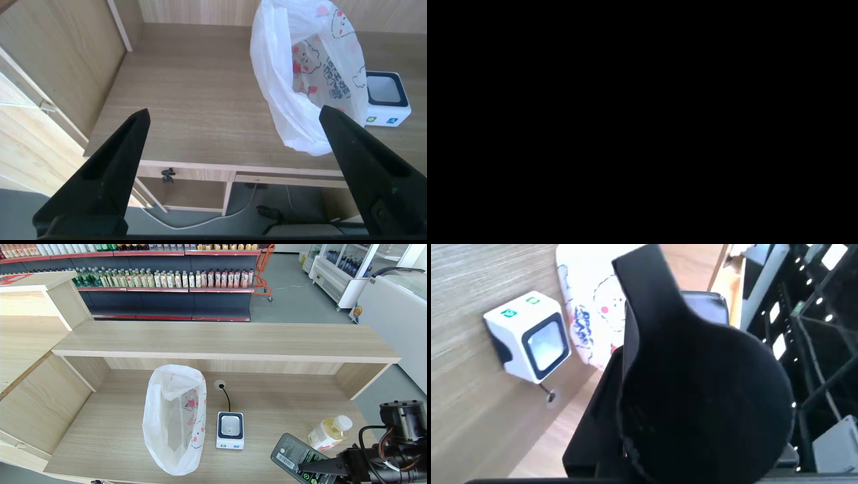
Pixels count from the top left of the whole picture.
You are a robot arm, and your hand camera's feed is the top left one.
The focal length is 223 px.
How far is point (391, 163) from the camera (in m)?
0.09
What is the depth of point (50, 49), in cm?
35.9
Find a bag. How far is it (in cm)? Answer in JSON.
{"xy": [307, 74], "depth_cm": 53.2}
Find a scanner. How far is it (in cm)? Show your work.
Location: (386, 96)
Edge pixels: (388, 126), (389, 72)
Span in pixels = sqrt((389 - 388)**2 + (126 - 72)**2) = 54 px
Real span ~ 11.5 cm
Distance from the camera = focal length * real span / span in pixels = 223 * 11.5 / 54 = 47.5 cm
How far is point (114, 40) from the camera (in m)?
0.54
